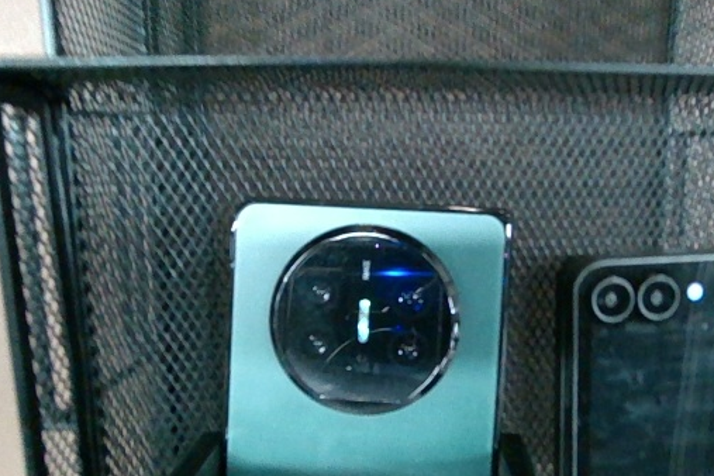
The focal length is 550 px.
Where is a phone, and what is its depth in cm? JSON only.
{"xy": [366, 310], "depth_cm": 13.1}
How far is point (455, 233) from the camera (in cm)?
13.2
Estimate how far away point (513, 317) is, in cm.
24.1
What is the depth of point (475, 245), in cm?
13.2
